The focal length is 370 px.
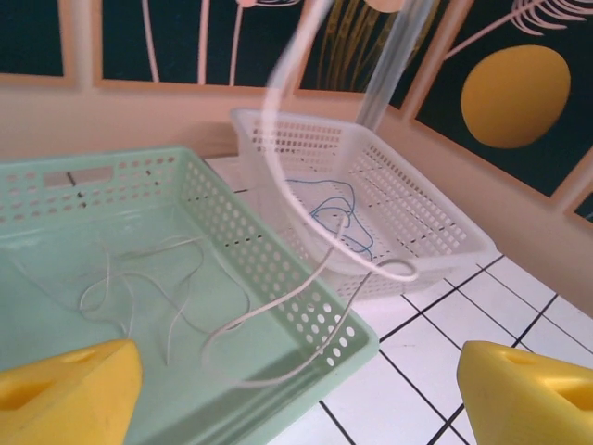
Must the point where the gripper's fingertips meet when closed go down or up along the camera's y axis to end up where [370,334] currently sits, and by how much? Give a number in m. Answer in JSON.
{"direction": "down", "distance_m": 0.057}

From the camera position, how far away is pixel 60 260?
0.368 m

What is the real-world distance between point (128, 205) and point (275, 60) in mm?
358

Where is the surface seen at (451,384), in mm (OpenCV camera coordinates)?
(170, 173, 394)

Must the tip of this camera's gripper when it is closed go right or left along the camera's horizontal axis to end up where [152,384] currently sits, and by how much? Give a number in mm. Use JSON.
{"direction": "left", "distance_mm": 119}

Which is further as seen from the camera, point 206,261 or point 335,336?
point 206,261

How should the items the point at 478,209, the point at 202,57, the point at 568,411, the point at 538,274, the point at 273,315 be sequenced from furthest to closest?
the point at 478,209
the point at 538,274
the point at 202,57
the point at 273,315
the point at 568,411

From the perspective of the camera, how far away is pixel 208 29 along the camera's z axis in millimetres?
522

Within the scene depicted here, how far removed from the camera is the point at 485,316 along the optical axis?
0.503 meters

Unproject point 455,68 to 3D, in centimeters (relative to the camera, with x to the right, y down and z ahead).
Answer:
(31.7, -30.9, 71.8)

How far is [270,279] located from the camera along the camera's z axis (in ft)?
1.258

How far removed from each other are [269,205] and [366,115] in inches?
20.60

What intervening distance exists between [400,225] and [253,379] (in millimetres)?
338

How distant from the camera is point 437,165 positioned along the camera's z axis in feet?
2.562

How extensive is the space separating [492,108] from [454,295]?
0.385 m

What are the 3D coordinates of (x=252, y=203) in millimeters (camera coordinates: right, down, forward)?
(-63, -31, 548)

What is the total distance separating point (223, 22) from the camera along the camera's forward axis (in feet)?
1.737

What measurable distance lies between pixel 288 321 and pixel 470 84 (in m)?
0.603

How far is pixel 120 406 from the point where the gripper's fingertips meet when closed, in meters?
0.044

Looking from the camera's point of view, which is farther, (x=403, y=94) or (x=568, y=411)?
(x=403, y=94)

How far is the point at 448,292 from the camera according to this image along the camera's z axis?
522 mm

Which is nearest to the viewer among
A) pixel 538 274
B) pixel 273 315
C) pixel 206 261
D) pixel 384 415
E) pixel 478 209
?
pixel 384 415

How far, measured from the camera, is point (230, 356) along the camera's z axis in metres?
0.341

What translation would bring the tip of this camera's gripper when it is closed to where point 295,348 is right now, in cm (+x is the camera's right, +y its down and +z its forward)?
(-0.1, 9.0, 27.5)

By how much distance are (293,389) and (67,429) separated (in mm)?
291

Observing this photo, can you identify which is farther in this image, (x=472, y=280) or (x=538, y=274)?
(x=538, y=274)

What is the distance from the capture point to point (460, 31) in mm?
696
